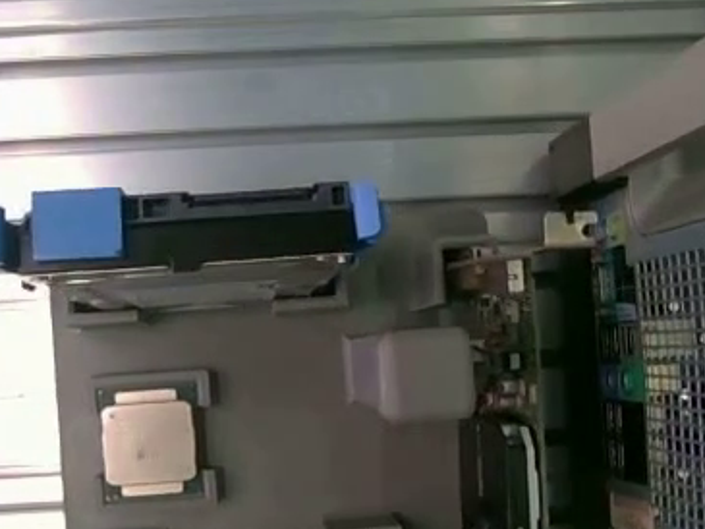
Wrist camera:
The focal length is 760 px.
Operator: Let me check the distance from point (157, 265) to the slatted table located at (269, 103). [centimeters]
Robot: 19.0 centimeters
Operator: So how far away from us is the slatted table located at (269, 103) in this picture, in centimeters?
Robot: 39.3 centimeters
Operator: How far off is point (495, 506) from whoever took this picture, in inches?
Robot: 12.3 inches
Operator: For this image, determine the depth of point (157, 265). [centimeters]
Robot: 22.1 centimeters
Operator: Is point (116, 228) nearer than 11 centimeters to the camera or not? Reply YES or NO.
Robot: NO
